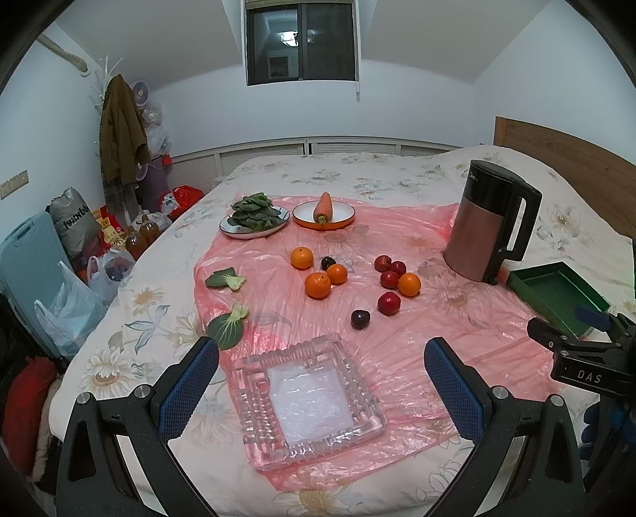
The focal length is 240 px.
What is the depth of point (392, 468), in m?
0.17
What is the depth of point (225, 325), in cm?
34.3
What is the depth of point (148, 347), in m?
0.30
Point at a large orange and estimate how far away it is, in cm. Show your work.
Location: (317, 284)
Edges: (304, 285), (330, 285)
Size in the image = 330 − 304 = 26 px
Actual size ≈ 4.3 cm
Distance from the camera = focal length × actual size / size in the image = 240 × 4.3 / 26 = 39.7 cm
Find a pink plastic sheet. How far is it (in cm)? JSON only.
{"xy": [482, 320], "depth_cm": 33.1}
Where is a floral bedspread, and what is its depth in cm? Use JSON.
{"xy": [151, 323], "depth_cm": 34.4}
